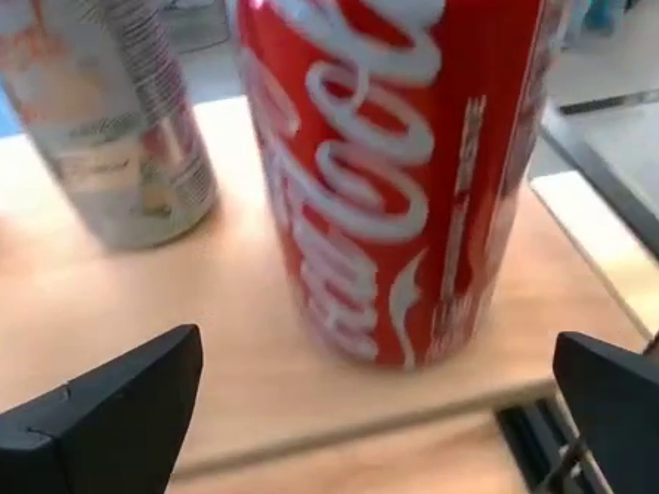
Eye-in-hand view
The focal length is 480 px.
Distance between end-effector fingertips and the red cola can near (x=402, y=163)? Approximately 4.4 cm
